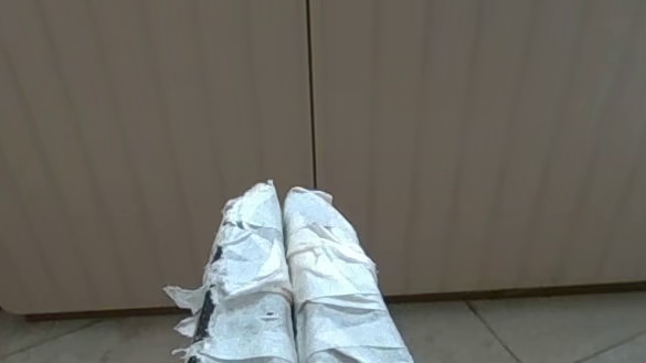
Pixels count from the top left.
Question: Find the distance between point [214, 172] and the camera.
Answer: It's 30.1 inches away.

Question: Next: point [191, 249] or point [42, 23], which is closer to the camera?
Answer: Point [42, 23] sits closer.

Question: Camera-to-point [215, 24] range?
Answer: I'd estimate 25.7 inches.

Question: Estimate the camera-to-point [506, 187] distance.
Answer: Depth: 31.9 inches.

